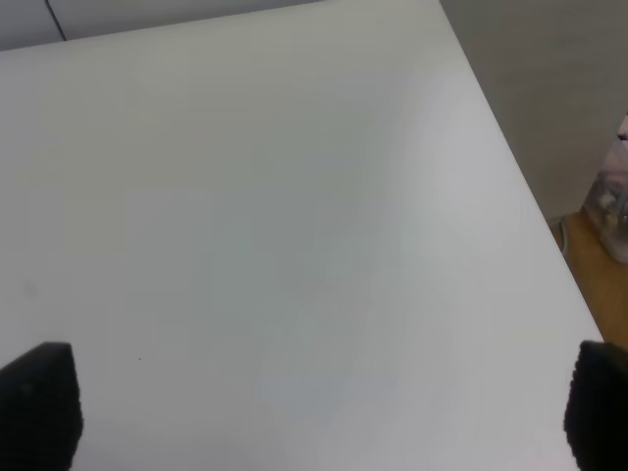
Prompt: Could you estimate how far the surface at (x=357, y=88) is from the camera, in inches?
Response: 22.0 inches

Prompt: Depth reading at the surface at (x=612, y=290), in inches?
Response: 52.6 inches

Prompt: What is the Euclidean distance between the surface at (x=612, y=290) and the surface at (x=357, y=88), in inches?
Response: 40.4 inches

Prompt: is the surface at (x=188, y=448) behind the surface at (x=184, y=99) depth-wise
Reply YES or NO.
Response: NO

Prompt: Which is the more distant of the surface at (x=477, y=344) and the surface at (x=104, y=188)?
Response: The surface at (x=104, y=188)

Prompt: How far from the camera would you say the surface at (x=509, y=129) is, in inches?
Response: 42.1 inches

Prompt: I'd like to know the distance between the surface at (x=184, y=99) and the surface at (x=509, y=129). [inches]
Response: 27.3 inches

